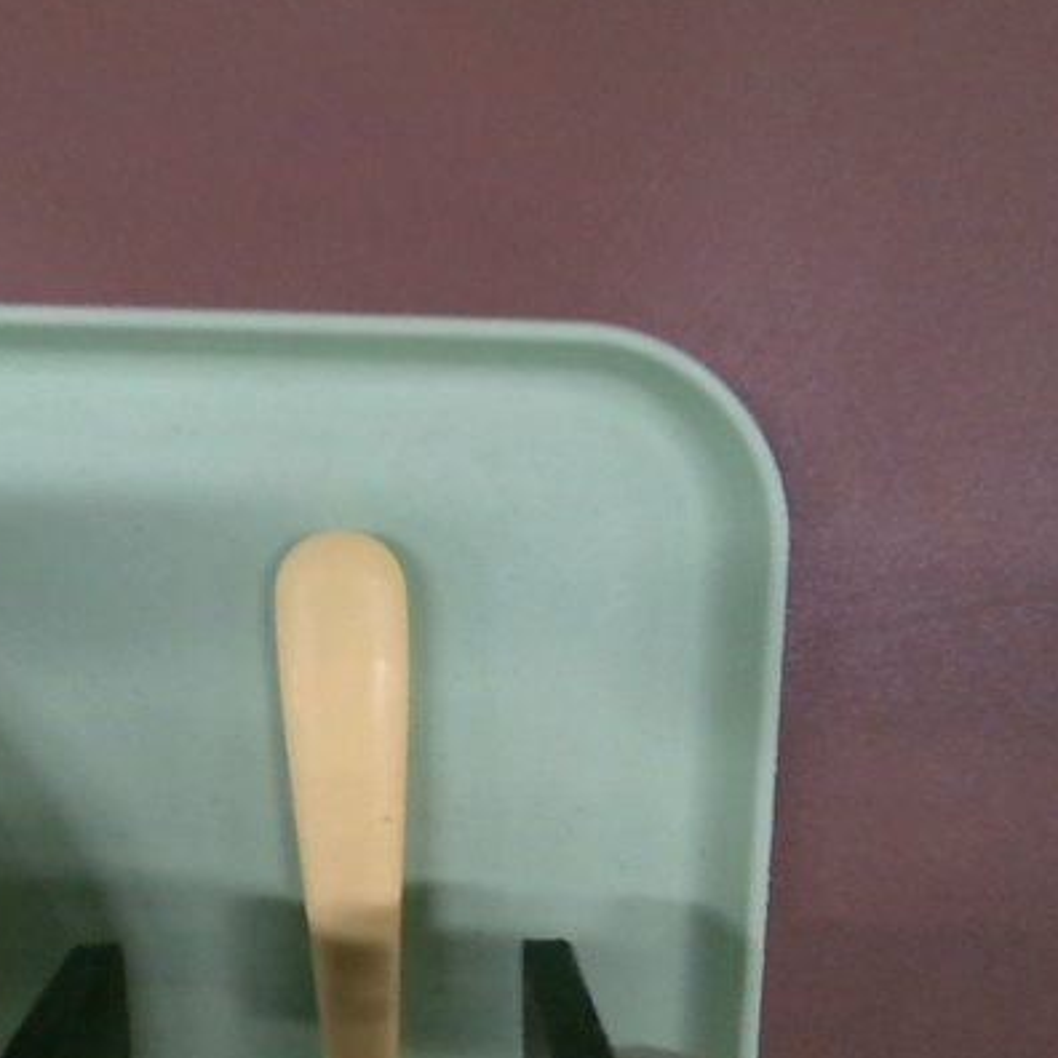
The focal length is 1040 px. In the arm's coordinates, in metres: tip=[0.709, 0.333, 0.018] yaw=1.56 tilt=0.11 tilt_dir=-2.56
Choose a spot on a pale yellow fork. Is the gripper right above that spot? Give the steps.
Pale yellow fork: pixel (345, 794)
Going straight down, the gripper lands at: (327, 974)
Gap right in the image ≈ 0.004 m
Gap up in the image ≈ 0.030 m
Image right, in the arm's axes = (cos(yaw), sin(yaw)) = (cos(1.56), sin(1.56)) = (0.011, 1.000)
Image up, in the arm's axes = (-sin(yaw), cos(yaw)) = (-1.000, 0.011)
Move = gap right · image right + gap up · image up = 0.004 · (0.011, 1.000) + 0.030 · (-1.000, 0.011) = (-0.030, 0.004) m
Goal = tip + move = (0.709, 0.333) + (-0.030, 0.004) = (0.679, 0.337) m
Distance to move = √((-0.030)² + 0.004²) = 0.030 m
Lined up (within 0.02 m)? 0.030 ≥ 0.02, so no
